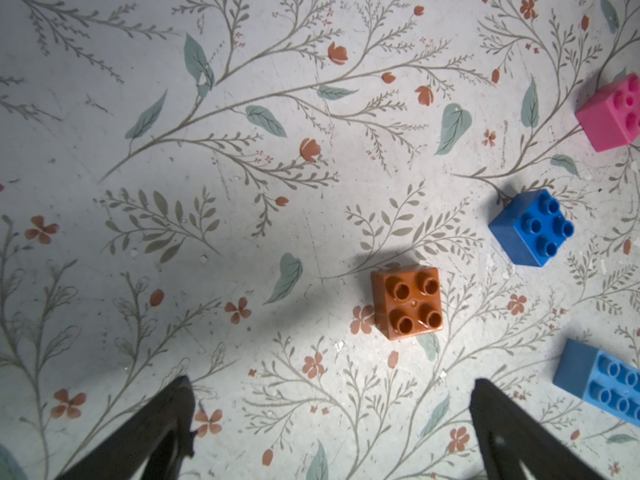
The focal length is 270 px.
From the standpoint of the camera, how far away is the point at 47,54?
5.18 inches

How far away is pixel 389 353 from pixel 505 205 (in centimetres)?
11.6

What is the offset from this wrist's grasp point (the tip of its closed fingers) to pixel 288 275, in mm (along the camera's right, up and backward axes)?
(-24, 32, -51)

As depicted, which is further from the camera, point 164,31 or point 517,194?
point 517,194

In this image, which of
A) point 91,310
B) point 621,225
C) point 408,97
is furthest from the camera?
point 621,225

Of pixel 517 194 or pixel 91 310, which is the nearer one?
pixel 91 310

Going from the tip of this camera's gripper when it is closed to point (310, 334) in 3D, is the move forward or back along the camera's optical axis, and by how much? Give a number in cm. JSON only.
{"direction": "forward", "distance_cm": 5.3}

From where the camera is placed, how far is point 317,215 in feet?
0.487

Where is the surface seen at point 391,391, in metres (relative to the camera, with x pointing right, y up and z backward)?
(0.042, -0.083, -0.154)

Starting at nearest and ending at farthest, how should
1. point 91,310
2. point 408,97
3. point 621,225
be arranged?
1. point 91,310
2. point 408,97
3. point 621,225

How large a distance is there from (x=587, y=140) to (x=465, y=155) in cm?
9.9

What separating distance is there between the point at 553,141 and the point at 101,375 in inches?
11.43

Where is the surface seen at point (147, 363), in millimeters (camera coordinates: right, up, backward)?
(-83, -56, -138)

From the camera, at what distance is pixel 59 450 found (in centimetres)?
13.3

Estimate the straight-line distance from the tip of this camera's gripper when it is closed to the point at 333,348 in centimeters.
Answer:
5.5

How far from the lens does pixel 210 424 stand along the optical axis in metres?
0.141

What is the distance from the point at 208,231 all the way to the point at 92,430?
3.98 inches

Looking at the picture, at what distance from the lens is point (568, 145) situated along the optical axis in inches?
6.75

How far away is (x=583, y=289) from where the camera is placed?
6.86 inches

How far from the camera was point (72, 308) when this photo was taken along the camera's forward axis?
0.438ft

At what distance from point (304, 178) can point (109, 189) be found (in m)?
0.092

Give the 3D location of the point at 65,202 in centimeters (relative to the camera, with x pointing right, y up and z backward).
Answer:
(-11.6, 1.6, -13.3)

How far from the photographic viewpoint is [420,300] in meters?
0.136

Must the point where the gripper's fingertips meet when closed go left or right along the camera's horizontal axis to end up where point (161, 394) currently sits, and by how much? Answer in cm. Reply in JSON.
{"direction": "left", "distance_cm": 5.5}

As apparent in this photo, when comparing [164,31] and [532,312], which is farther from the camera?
[532,312]

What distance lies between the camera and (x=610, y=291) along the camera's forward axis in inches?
6.98

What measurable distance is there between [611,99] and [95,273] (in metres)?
0.304
